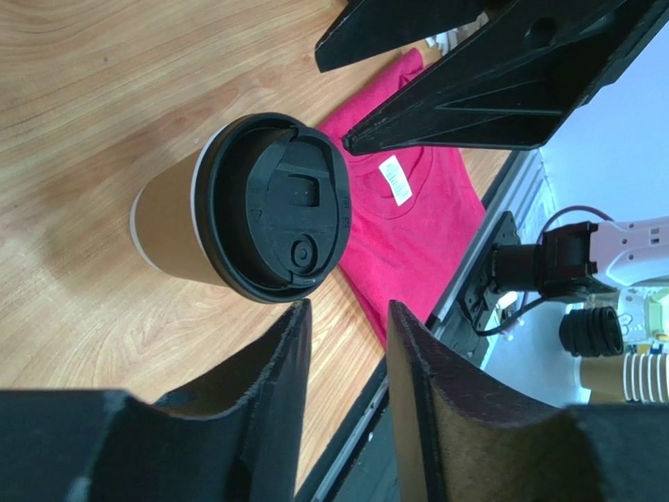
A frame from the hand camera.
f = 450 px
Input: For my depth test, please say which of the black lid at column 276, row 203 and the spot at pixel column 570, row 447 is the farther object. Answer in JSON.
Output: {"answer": "black lid at column 276, row 203"}
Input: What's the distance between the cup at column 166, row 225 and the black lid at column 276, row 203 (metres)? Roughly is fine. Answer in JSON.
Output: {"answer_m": 0.06}
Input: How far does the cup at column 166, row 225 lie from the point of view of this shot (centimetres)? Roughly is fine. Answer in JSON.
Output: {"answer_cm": 22}
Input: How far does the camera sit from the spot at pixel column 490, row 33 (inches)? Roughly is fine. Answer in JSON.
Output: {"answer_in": 5}
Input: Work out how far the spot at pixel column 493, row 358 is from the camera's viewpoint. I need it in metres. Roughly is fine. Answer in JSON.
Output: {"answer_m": 0.60}
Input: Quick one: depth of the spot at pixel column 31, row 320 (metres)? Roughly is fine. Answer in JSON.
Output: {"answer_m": 0.22}
